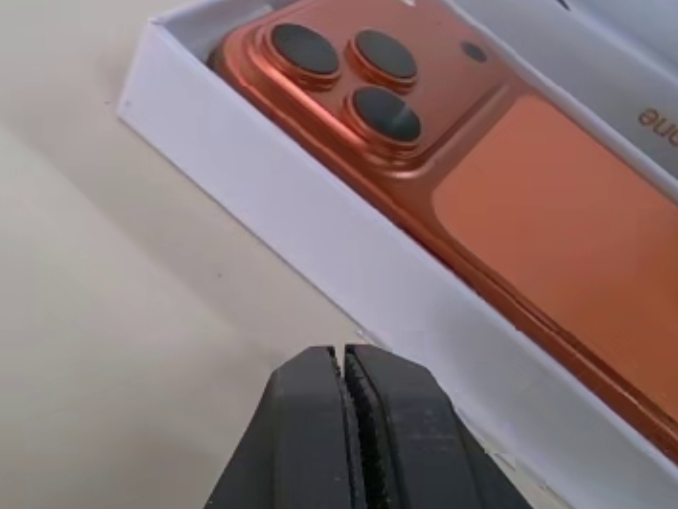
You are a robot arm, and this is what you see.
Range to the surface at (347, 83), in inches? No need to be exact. 6 inches
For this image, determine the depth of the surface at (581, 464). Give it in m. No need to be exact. 0.13 meters
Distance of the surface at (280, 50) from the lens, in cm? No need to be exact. 14 centimeters
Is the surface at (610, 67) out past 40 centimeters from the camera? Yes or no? No
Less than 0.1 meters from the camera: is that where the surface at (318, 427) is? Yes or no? Yes
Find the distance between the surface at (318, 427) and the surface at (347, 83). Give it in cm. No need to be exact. 8 centimeters
